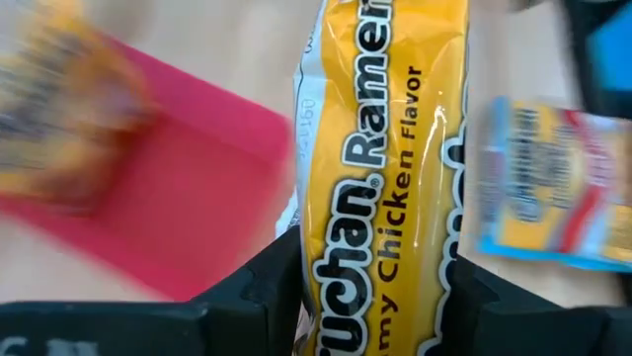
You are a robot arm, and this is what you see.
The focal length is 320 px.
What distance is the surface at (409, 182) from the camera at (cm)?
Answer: 6.3 cm
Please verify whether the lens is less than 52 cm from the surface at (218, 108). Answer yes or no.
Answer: yes
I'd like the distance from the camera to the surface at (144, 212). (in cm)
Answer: 24.7 cm
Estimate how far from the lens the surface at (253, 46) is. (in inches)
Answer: 12.0 in
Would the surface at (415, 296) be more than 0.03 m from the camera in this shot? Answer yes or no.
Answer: yes
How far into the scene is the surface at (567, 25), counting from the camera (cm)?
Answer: 34.0 cm
